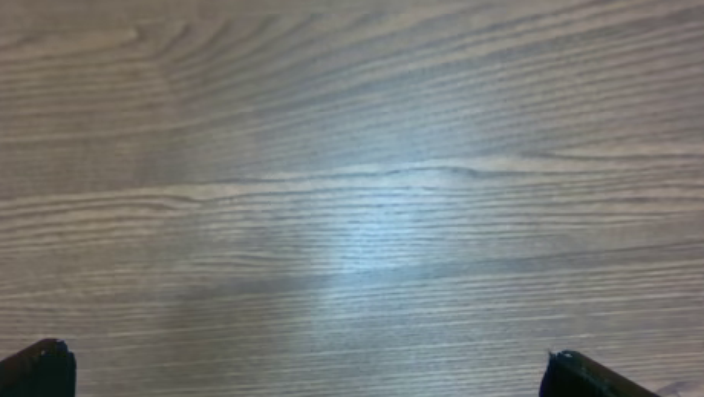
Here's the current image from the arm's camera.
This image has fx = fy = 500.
Question: Between the spot at (242,92) and the spot at (291,339), how far is it?
[a] 18 centimeters
[b] 28 centimeters
Answer: a

Question: Is the gap between the camera and the spot at (300,383) smaller than 20 centimeters?
[a] No
[b] Yes
Answer: a

Question: Depth estimate for the spot at (158,124), please.
[a] 34 centimeters
[b] 24 centimeters
Answer: a

Question: What distance is the spot at (291,339) from the camera at?
[a] 70 centimeters
[b] 33 centimeters
Answer: b

